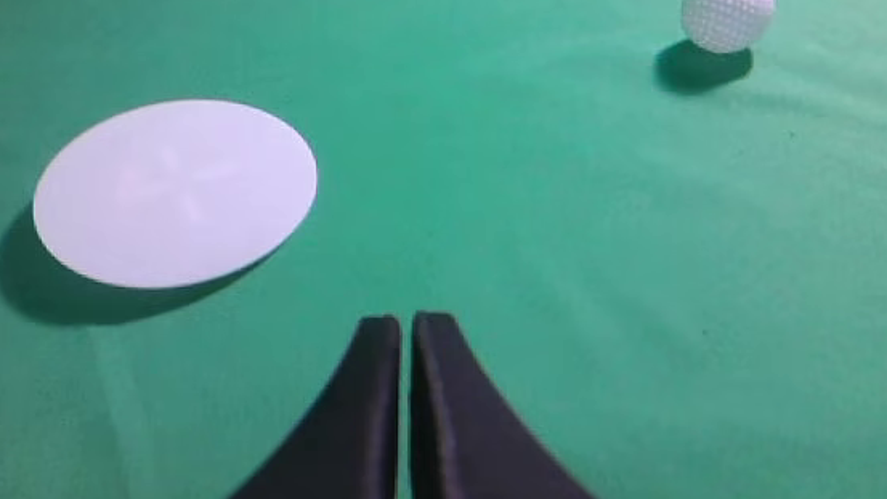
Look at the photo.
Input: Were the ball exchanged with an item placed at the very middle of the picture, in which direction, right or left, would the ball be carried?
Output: left
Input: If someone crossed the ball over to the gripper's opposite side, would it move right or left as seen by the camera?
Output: left
